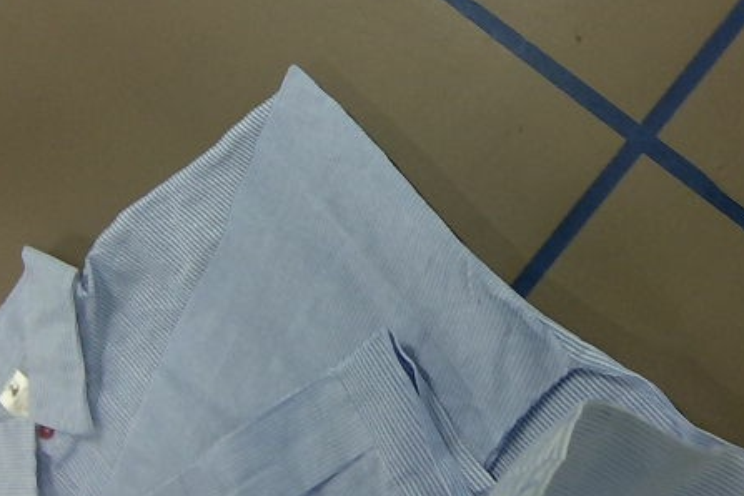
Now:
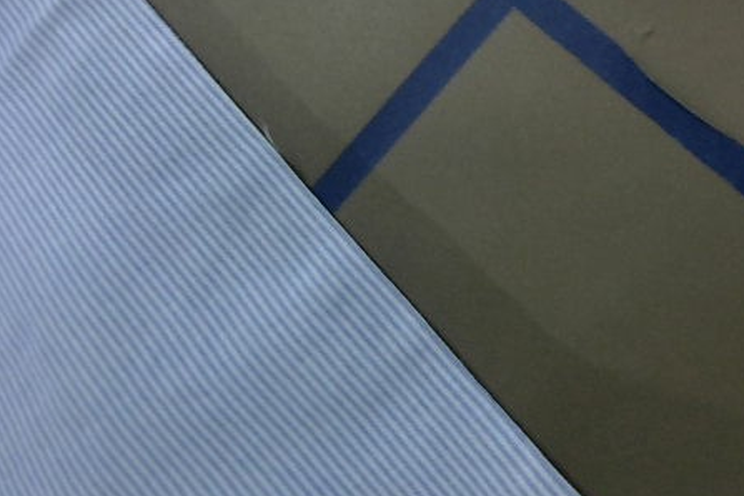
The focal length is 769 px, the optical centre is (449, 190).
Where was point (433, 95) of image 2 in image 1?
[599, 204]
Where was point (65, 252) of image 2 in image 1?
[393, 298]
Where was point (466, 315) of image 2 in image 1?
[626, 327]
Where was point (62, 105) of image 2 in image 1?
[384, 215]
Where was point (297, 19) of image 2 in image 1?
[516, 161]
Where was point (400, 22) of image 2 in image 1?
[577, 162]
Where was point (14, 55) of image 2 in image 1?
[352, 187]
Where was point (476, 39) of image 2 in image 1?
[622, 171]
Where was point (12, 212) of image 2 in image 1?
[358, 276]
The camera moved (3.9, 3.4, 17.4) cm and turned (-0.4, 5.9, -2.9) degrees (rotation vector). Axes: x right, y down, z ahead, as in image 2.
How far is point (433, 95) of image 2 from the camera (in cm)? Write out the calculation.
In image 1: (599, 204)
Lens distortion: small
Without the rotation = (599, 204) rotated by (0.4, -5.9, 2.9) degrees = (517, 204)
Shift in y = 204 - 95 = 109 px
Pixels from centre = 204 - 190 = 14 px
Depth = (focal length · move down - pixels from centre · move ahead) / shift = (769 · 3.4 - 14 · 17.4) / 109 = (2614.6 - 243.6) / 109 = 2371 / 109 = 21.8 cm
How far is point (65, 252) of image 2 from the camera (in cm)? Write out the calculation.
In image 1: (393, 298)
Lens distortion: small
Without the rotation = (393, 298) rotated by (0.4, -5.9, 2.9) degrees = (307, 289)
Shift in x = 307 - 65 = 242 px
Pixels from centre = 307 - 449 = -142 px
Depth = (focal length · move right - pixels from centre · move ahead) / shift = (769 · 3.9 - (-142) · 17.4) / 242 = (2999.1 - (-2470.8)) / 242 = 5469.9 / 242 = 22.6 cm
